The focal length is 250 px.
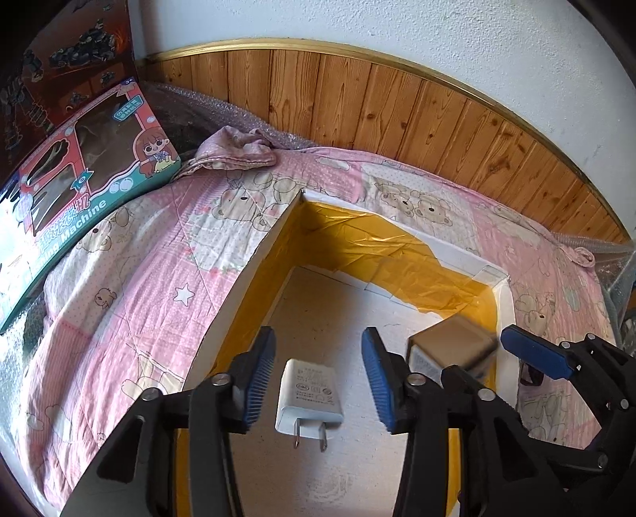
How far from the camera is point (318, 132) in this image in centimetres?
44.1

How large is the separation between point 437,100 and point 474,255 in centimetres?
33.0

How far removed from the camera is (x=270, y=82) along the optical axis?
359 millimetres

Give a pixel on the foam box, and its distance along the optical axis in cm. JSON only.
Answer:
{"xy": [254, 259], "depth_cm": 16.8}

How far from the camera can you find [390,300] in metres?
0.295

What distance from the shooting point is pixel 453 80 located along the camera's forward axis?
11.15 inches

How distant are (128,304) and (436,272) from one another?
14.42 inches

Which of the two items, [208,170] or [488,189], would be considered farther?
[488,189]

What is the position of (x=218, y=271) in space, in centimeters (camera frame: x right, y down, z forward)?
(-12.5, 0.3, 28.8)

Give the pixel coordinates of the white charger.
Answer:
(309, 398)

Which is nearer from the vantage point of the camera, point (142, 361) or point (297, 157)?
point (142, 361)

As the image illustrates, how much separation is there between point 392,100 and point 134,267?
19.78 inches

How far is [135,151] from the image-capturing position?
27.4 centimetres

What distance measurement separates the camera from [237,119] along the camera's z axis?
407 mm

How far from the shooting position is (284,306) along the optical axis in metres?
0.273

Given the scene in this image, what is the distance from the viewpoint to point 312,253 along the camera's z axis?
274 millimetres

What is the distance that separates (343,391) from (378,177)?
38.1 centimetres

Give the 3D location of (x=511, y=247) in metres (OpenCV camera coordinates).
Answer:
(0.413, -0.046, 0.398)

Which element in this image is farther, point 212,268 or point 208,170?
point 208,170
